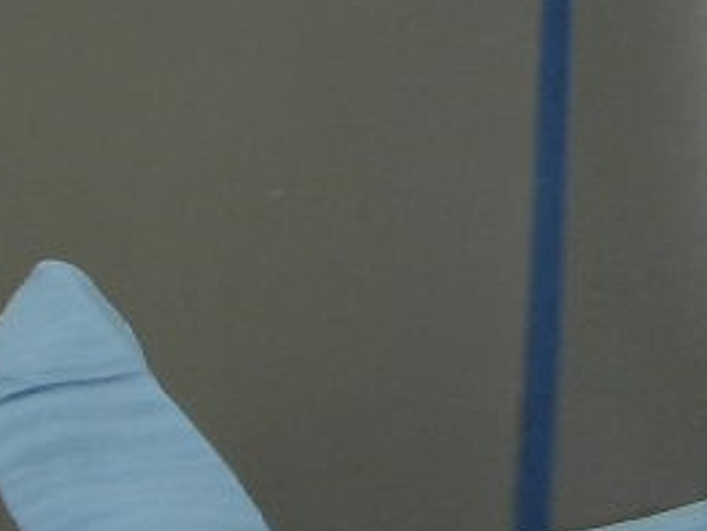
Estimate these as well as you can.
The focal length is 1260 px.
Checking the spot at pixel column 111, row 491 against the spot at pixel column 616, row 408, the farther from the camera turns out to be the spot at pixel column 616, row 408.
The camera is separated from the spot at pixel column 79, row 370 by 20.0 cm.
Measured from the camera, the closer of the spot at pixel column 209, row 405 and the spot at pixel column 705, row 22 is the spot at pixel column 209, row 405.
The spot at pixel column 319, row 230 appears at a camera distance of 38.9 cm.
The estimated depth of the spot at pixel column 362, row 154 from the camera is 40.2 cm.
